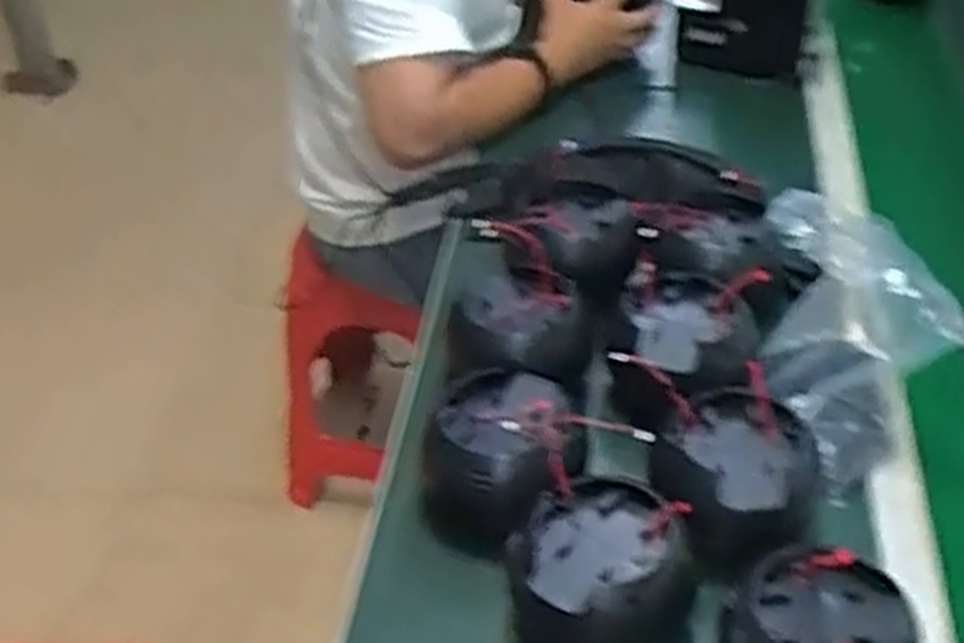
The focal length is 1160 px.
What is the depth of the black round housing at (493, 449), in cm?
90.3
